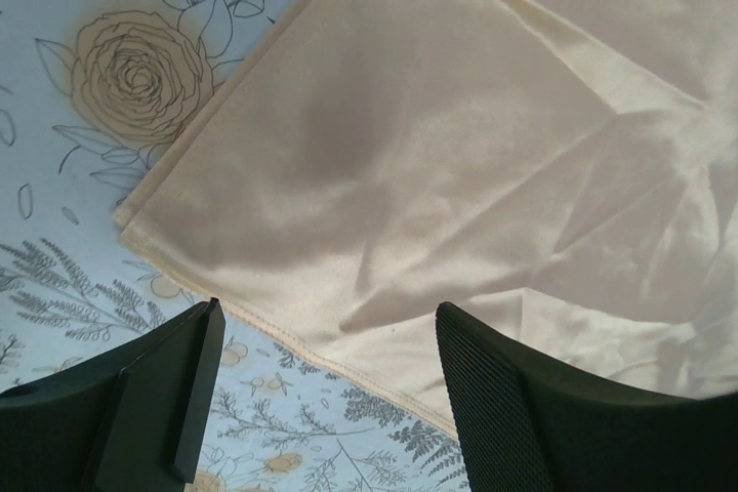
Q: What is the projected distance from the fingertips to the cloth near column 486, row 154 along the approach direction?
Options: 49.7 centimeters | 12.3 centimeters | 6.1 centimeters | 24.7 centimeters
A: 6.1 centimeters
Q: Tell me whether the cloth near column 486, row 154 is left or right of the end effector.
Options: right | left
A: right
